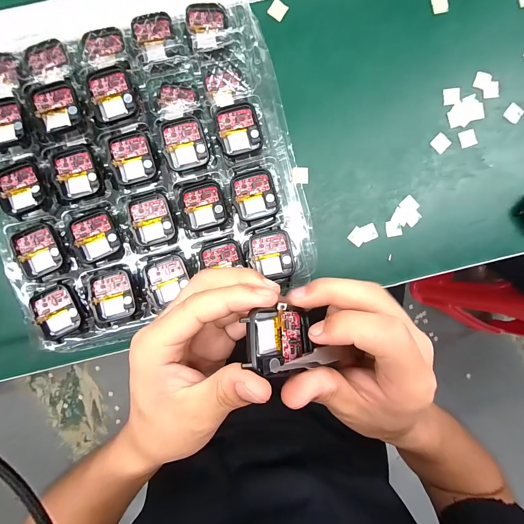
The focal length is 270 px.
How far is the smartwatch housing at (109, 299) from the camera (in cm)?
24.0
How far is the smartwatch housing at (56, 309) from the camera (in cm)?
23.5
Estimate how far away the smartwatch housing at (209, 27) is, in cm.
24.1
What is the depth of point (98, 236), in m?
0.234
